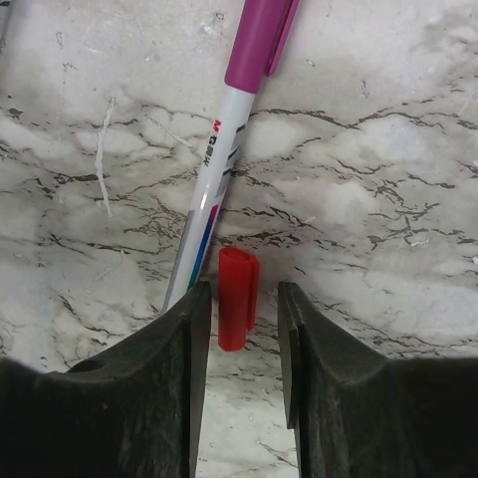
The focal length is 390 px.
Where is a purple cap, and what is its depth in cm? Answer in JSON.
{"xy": [266, 19], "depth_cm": 10.8}
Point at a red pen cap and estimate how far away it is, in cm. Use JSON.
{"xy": [237, 264], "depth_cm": 14.0}
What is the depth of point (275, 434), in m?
0.181
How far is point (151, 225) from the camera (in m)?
0.147
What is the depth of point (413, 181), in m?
0.131
